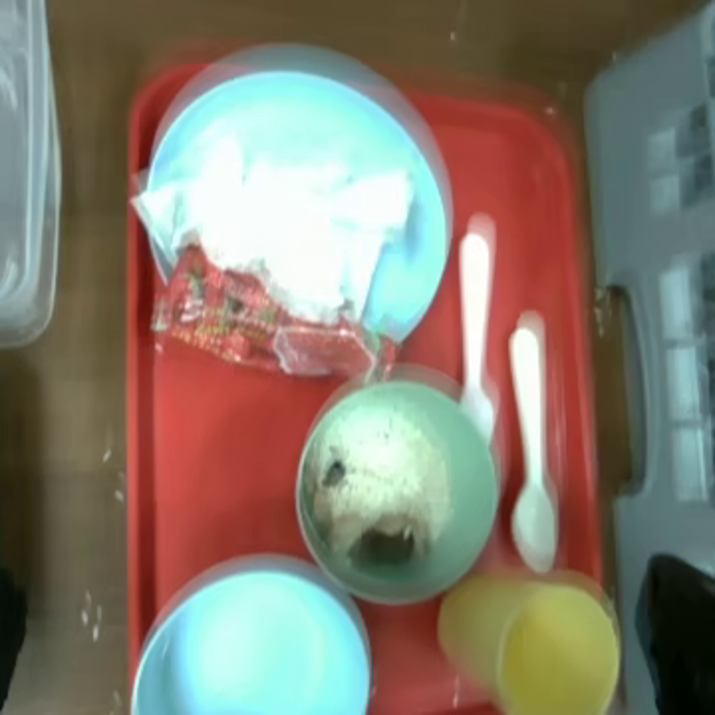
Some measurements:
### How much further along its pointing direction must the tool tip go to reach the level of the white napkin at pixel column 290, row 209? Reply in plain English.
Along the tool axis, the white napkin at pixel column 290, row 209 sits beyond the tool tip by 32.1cm.

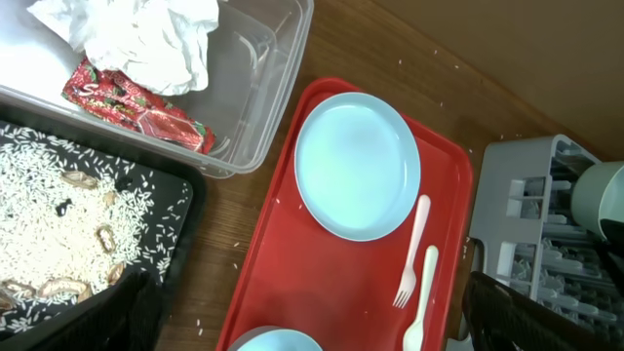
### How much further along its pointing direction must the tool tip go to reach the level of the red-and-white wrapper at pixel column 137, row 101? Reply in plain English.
Along the tool axis, the red-and-white wrapper at pixel column 137, row 101 sits beyond the tool tip by 23.2cm.

